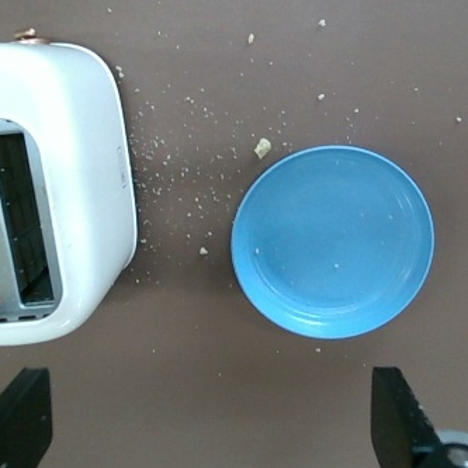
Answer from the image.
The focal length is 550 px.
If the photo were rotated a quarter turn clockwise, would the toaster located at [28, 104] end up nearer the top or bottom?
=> Top
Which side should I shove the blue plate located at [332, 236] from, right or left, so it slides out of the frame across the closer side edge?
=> Left
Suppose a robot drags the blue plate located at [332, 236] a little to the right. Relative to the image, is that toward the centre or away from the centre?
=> Away from the centre
